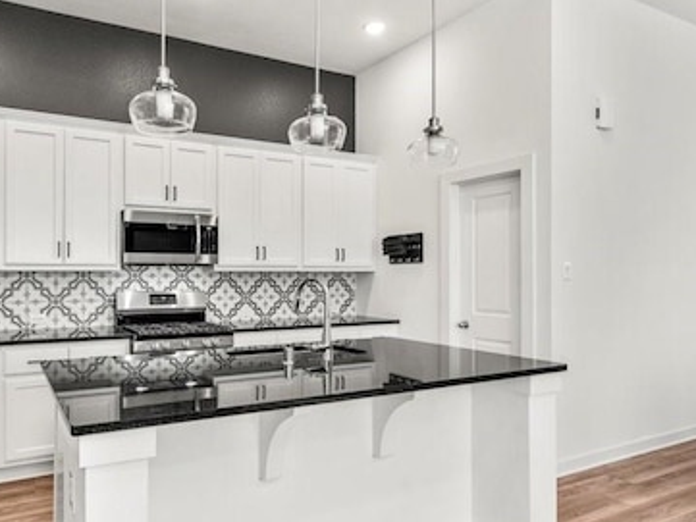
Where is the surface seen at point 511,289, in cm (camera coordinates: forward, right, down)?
(437, 114, 23)

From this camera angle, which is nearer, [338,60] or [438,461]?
[438,461]

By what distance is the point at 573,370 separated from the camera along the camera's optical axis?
13.5 feet

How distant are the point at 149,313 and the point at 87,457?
9.97 feet

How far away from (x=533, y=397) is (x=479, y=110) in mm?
2565

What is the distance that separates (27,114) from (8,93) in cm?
36

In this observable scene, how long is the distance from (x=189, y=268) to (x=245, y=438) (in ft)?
9.15

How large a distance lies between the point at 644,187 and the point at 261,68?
127 inches

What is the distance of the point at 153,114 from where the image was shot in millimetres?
2046

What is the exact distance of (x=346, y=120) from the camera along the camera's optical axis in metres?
5.77

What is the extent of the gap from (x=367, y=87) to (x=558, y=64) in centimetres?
200

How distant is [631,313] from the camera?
4541mm

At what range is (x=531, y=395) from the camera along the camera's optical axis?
8.54ft

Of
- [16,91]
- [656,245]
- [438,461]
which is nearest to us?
[438,461]

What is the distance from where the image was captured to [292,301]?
5.34m

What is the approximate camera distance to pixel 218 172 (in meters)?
4.59

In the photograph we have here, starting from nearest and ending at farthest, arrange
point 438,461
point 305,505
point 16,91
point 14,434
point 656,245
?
point 305,505
point 438,461
point 14,434
point 16,91
point 656,245

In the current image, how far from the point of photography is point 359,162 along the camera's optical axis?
548 cm

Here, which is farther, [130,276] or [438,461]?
[130,276]

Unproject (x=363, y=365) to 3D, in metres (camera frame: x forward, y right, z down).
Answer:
(2.39, 0.05, 0.44)

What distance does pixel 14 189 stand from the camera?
3.59 metres

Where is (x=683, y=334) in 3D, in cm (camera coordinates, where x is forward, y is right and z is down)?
(496, 256, 60)

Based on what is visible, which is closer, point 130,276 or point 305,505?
point 305,505
